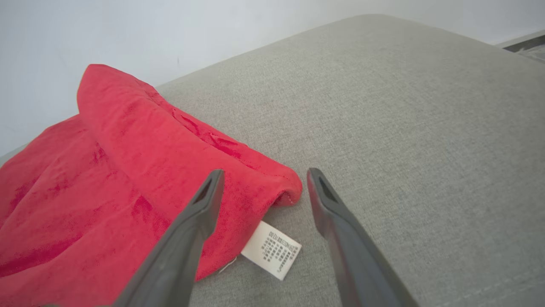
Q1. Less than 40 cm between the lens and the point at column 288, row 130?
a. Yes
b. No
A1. a

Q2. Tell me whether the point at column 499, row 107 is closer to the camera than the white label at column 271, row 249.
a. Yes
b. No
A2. b

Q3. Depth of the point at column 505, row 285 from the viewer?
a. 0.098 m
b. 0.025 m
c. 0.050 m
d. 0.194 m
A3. a

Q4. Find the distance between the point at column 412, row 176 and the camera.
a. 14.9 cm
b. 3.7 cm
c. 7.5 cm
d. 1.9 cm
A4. a

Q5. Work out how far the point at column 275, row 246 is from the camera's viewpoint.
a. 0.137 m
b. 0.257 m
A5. a

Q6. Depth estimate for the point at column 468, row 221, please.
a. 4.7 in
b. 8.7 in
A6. a

